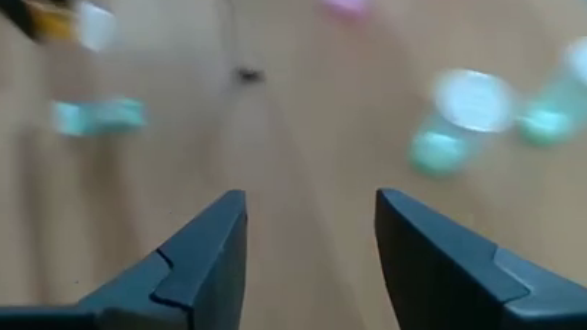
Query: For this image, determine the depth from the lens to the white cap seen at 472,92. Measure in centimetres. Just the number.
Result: 18.3
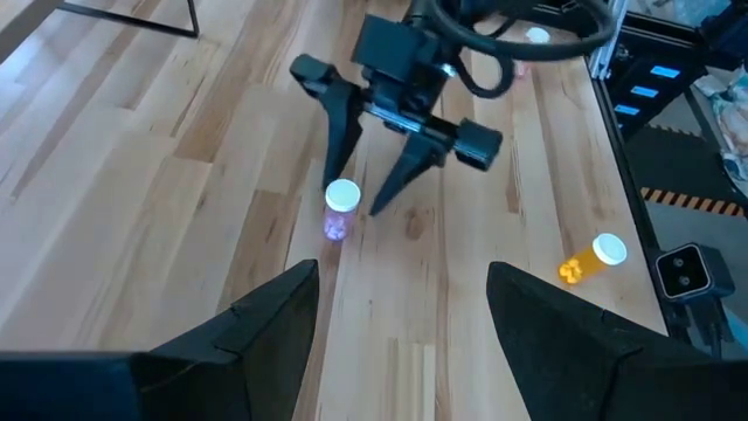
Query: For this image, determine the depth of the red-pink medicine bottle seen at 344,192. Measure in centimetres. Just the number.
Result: 29.6
